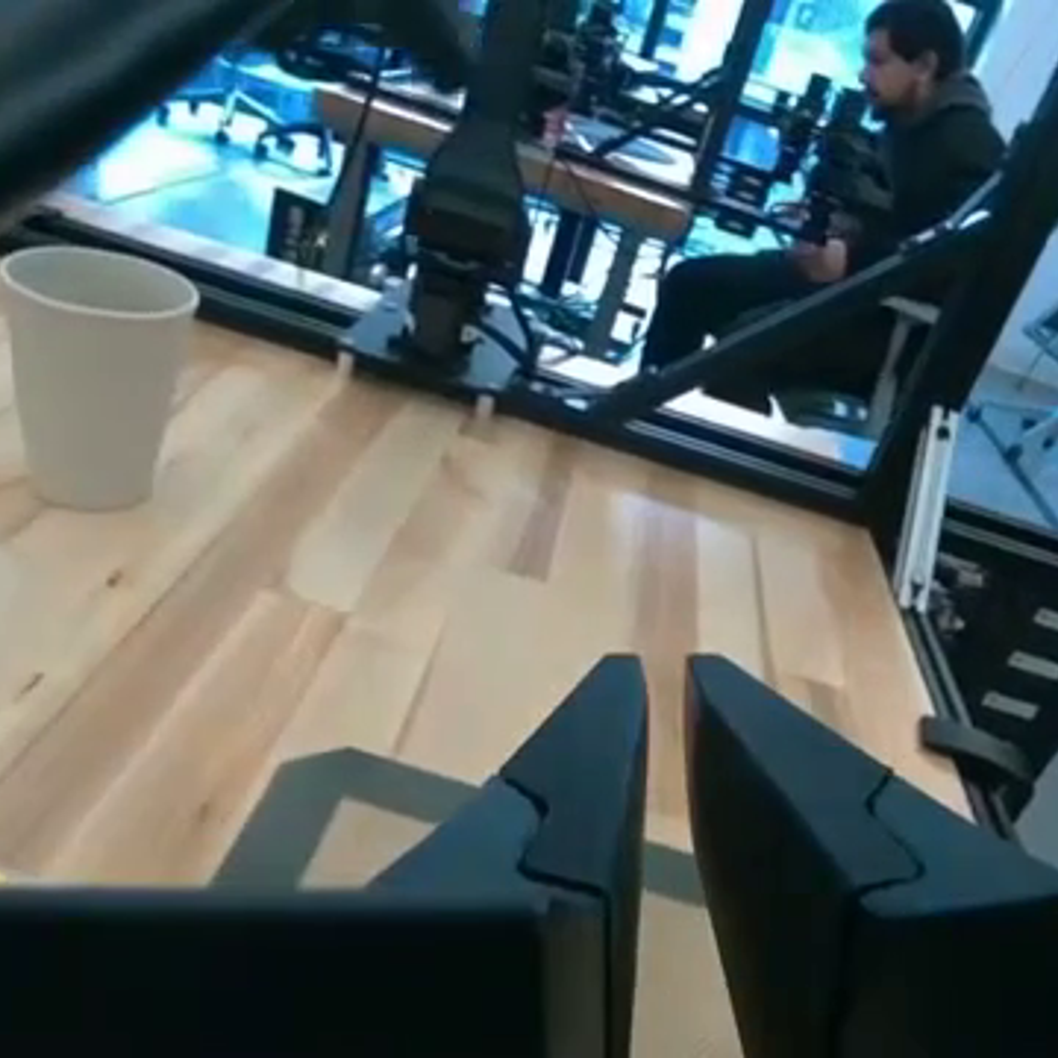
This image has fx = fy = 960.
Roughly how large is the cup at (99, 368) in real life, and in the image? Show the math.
Actual size ≈ 13.1 cm
Endpoints: (99, 251), (99, 509)
Size in pixels = 509 − 251 = 258 px
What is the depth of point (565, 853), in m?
0.062
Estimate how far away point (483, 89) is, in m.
0.642
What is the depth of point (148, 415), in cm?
47.0
